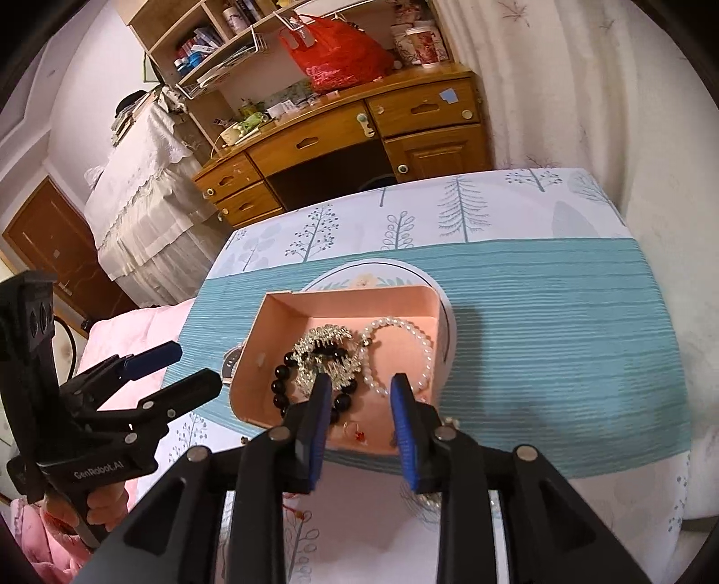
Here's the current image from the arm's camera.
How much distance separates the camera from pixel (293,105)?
The depth of pixel (293,105) is 845 mm.

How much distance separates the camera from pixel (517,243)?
The depth of pixel (517,243) is 246 mm.

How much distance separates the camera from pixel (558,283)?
The depth of pixel (558,283) is 205 mm.

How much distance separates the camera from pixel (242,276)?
The depth of pixel (242,276) is 406 mm.

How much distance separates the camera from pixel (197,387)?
The depth of pixel (197,387) is 129 mm.

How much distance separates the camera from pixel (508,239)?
The depth of pixel (508,239) is 253 mm.

